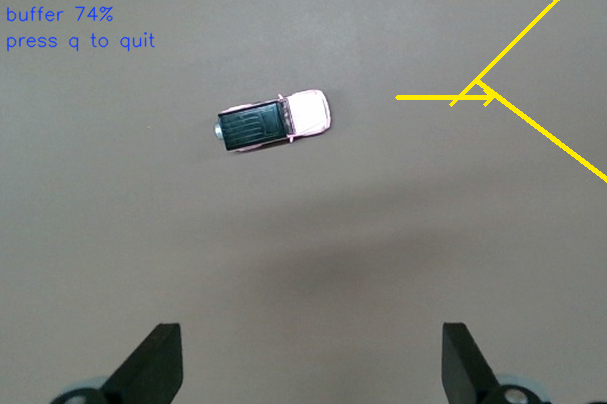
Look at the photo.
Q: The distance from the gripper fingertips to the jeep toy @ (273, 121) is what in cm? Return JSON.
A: {"estimate_cm": 37.2}
